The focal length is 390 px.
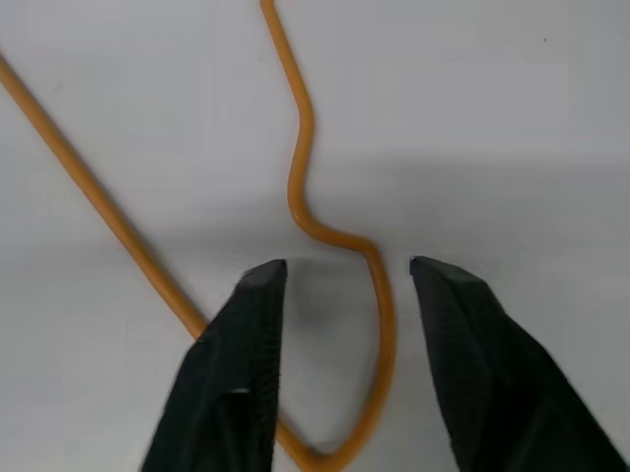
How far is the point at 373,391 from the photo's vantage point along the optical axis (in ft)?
0.323

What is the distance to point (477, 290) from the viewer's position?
73 millimetres

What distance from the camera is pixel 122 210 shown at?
4.28 inches

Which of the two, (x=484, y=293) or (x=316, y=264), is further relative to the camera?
(x=316, y=264)

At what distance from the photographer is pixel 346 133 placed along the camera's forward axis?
0.384 ft

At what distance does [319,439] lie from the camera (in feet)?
0.312

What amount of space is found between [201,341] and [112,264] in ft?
0.177

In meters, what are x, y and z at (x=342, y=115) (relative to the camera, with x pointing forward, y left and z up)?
(0.119, -0.010, 0.037)

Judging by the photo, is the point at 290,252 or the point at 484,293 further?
the point at 290,252

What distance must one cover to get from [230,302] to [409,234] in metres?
0.058

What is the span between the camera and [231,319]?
7.0cm

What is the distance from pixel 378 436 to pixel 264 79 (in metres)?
0.106

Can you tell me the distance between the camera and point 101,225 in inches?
4.25

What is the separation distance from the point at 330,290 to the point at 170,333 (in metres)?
0.044

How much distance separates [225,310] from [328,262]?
0.042 meters

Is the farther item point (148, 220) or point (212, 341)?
point (148, 220)

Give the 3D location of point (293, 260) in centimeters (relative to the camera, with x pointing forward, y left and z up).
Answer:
(10.7, 0.4, -0.6)

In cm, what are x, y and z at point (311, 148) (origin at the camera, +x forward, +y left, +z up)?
(11.5, 0.0, 2.6)

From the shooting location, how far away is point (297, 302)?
0.104m

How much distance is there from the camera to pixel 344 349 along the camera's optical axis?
0.101m

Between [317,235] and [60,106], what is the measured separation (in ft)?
0.282
